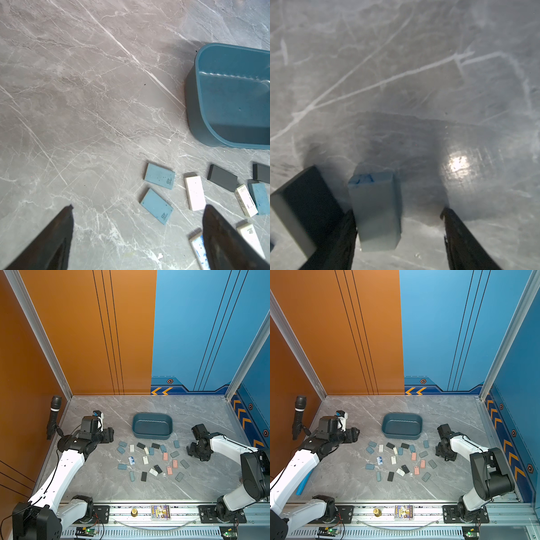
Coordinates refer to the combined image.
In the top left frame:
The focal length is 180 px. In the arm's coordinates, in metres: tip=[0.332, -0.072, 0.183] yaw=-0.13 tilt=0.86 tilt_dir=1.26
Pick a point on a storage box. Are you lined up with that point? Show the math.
Storage box: at (246, 102)
Spot straight below the gripper: (115, 199)
Error right in the picture ≈ 0.248 m
Error up in the picture ≈ 0.158 m
Picture right, in the arm's axes = (cos(yaw), sin(yaw)) = (cos(-0.13), sin(-0.13)) = (0.992, -0.130)
Picture up, in the arm's axes = (-sin(yaw), cos(yaw)) = (0.130, 0.992)
Move = error right × picture right + error up × picture up = 0.248 × (0.992, -0.130) + 0.158 × (0.130, 0.992) = (0.267, 0.124) m
Target = tip + move = (0.332, -0.072) + (0.267, 0.124) = (0.599, 0.052) m
Distance to move = √(0.267² + 0.124²) = 0.294 m
Lined up (within 0.02 m)? 0.294 ≥ 0.02, so no
